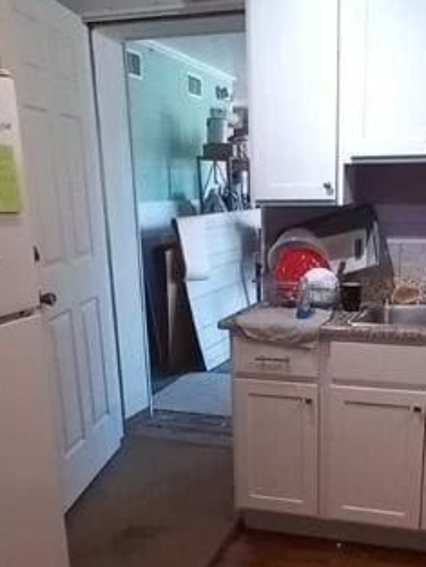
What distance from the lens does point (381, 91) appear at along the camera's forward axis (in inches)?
99.0

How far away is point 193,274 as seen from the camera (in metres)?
4.82

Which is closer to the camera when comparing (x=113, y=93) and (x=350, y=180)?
(x=350, y=180)

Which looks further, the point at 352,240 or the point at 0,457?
the point at 352,240

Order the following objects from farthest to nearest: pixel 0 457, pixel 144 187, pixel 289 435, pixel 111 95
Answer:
pixel 144 187, pixel 111 95, pixel 289 435, pixel 0 457

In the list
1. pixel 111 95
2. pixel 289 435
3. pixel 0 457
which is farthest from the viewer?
pixel 111 95

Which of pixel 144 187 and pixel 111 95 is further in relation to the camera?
pixel 144 187

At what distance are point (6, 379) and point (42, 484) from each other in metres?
0.32

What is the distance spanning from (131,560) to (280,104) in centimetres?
183

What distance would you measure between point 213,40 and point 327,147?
2.98 metres

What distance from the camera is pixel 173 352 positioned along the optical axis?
476cm

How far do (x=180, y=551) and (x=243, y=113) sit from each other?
15.7 ft

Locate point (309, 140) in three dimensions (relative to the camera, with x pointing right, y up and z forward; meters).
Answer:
(0.38, 0.52, 2.63)

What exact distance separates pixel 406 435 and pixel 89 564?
4.22 feet

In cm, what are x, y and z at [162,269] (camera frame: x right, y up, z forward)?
(-33, 7, 473)

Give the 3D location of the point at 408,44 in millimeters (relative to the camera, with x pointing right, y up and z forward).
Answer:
(700, 821, 2464)

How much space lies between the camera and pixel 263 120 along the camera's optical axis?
8.86 ft

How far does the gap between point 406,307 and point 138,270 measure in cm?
160

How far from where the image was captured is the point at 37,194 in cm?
271

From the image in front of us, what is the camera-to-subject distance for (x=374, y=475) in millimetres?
2353

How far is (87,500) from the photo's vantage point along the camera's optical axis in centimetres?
294

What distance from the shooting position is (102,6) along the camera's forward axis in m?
3.28

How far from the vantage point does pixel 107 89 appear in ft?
11.4
